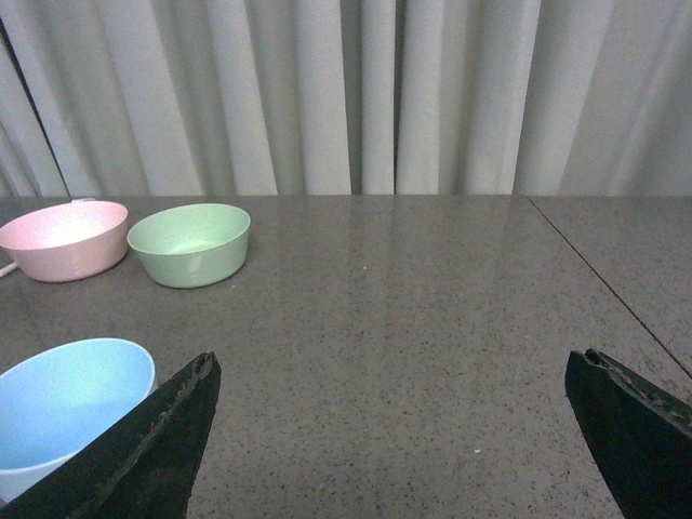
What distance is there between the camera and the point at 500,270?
0.45 metres

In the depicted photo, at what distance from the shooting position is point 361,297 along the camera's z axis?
409 mm

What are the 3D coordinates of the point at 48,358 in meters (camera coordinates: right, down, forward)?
(-0.156, 0.049, 0.223)

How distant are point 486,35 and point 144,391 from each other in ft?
1.87

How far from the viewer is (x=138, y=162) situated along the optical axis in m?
0.66

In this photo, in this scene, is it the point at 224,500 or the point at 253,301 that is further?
the point at 253,301

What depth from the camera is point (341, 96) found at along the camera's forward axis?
1.924ft

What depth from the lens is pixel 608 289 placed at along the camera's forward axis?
420 mm

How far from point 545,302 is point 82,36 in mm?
649

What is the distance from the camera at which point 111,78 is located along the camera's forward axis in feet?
1.93

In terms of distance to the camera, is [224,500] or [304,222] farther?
[304,222]

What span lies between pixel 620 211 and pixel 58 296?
686mm

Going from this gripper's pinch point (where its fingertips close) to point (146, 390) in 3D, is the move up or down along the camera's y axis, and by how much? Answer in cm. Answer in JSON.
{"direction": "down", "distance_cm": 4.2}

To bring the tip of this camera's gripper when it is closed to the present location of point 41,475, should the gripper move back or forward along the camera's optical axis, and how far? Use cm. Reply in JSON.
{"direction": "forward", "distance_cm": 5.6}

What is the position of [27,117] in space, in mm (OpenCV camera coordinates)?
(-447, -207, 597)

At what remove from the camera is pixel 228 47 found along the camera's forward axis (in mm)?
548

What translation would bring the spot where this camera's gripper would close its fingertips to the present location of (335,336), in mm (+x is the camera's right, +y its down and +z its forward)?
(-17, 38, 260)

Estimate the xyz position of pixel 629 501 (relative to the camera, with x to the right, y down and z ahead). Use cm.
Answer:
(5.4, 4.5, 8.2)

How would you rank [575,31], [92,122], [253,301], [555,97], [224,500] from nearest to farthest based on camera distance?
[224,500], [253,301], [575,31], [555,97], [92,122]

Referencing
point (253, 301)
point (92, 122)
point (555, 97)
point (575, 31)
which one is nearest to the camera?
point (253, 301)

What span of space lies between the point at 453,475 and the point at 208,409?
202mm

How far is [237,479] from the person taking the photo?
0.25 meters

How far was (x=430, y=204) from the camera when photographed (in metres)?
0.61

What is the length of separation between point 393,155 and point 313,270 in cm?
27.6

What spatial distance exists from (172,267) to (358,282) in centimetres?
17.8

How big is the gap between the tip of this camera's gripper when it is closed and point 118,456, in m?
0.06

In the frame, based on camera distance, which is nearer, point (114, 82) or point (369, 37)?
point (369, 37)
